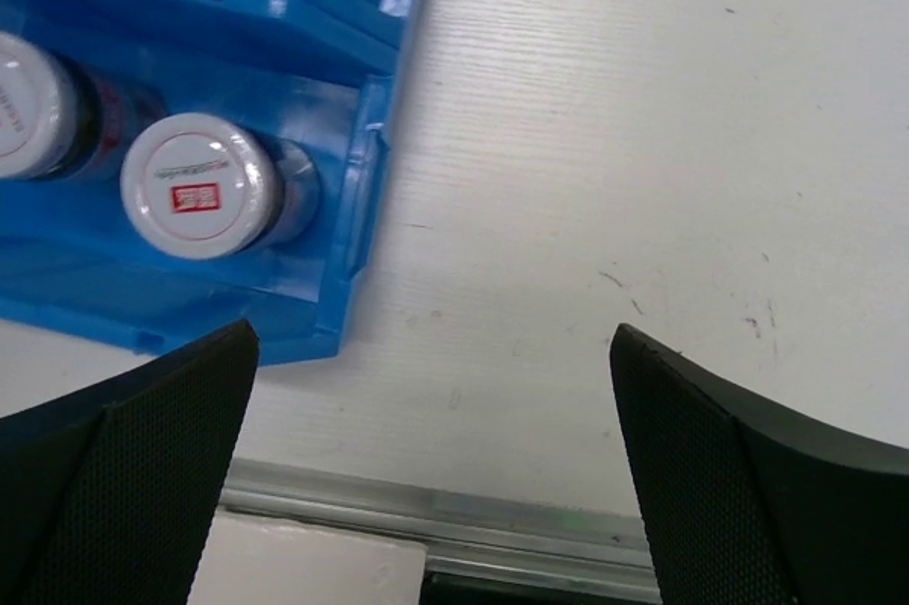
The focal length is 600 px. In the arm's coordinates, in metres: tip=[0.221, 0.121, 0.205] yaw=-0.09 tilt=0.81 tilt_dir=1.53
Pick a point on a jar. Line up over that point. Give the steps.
Jar: pixel (205, 193)
Spot straight below the gripper: (463, 273)
Offset right in the image ≈ -0.103 m
Offset up in the image ≈ 0.040 m
Image right, in the arm's axes = (cos(yaw), sin(yaw)) = (cos(-0.09), sin(-0.09)) = (0.996, -0.090)
Image up, in the arm's axes = (-sin(yaw), cos(yaw)) = (0.090, 0.996)
Move = offset right * image right + offset up * image up = -0.103 * (0.996, -0.090) + 0.040 * (0.090, 0.996) = (-0.099, 0.049) m
New position = tip + move = (0.221, 0.121) + (-0.099, 0.049) = (0.122, 0.170) m
Length of the move = sqrt((-0.099)^2 + 0.049^2) = 0.110 m
Lined up to begin with (within 0.02 m)? 0.110 >= 0.02, so no
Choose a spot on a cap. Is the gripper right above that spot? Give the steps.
Cap: pixel (23, 94)
Spot straight below the gripper: (463, 273)
Offset right in the image ≈ -0.178 m
Offset up in the image ≈ 0.080 m
Image right, in the arm's axes = (cos(yaw), sin(yaw)) = (cos(-0.09), sin(-0.09)) = (0.996, -0.090)
Image up, in the arm's axes = (-sin(yaw), cos(yaw)) = (0.090, 0.996)
Move = offset right * image right + offset up * image up = -0.178 * (0.996, -0.090) + 0.080 * (0.090, 0.996) = (-0.170, 0.096) m
New position = tip + move = (0.221, 0.121) + (-0.170, 0.096) = (0.051, 0.217) m
Length of the move = sqrt((-0.170)^2 + 0.096^2) = 0.195 m
Lined up (within 0.02 m)? 0.195 >= 0.02, so no
